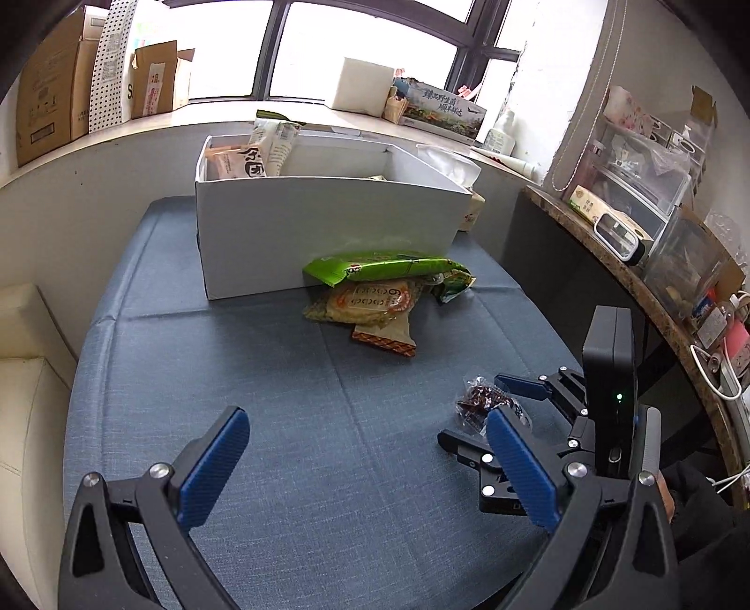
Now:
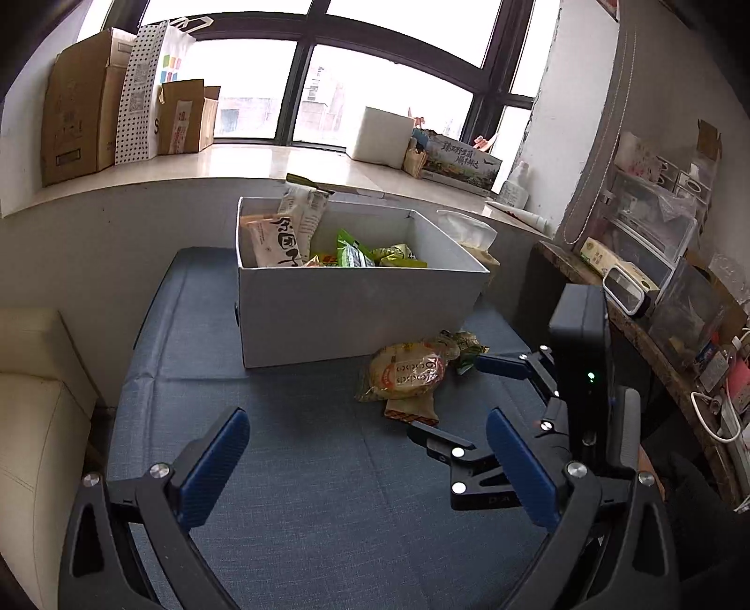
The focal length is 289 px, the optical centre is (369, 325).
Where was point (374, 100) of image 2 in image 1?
[353, 53]
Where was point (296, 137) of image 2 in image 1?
[273, 93]
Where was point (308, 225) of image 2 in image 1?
[277, 154]
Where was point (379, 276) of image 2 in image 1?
[350, 188]
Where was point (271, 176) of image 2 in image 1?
[243, 120]
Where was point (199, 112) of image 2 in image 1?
[172, 72]
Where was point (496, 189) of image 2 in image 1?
[480, 138]
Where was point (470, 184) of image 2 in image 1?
[454, 132]
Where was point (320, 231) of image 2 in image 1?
[291, 164]
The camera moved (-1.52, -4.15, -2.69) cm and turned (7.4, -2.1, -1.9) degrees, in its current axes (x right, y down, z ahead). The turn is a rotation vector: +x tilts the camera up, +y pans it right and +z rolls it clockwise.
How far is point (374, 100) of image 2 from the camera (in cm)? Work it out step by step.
Match in image 1: (353, 53)
Lens distortion: too large to triangulate
Depth ≈ 80.8 cm
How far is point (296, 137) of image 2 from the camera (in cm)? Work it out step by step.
Match in image 1: (273, 93)
Lens distortion: too large to triangulate
Depth ≈ 83.3 cm
